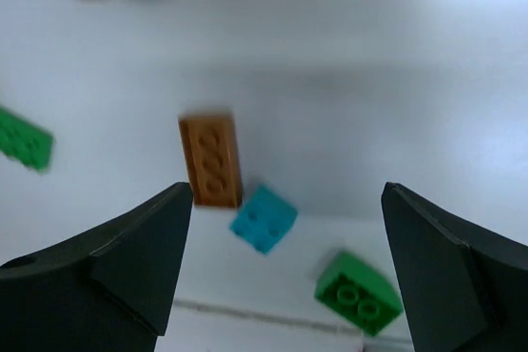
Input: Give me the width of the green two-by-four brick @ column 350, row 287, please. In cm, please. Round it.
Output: 4 cm
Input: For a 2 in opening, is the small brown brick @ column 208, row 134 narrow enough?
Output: yep
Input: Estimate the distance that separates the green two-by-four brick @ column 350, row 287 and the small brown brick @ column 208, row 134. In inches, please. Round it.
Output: 5 in
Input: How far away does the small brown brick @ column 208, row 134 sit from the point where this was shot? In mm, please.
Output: 238 mm
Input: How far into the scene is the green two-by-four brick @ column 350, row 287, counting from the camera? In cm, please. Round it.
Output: 24 cm
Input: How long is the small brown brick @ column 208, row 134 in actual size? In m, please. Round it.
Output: 0.06 m
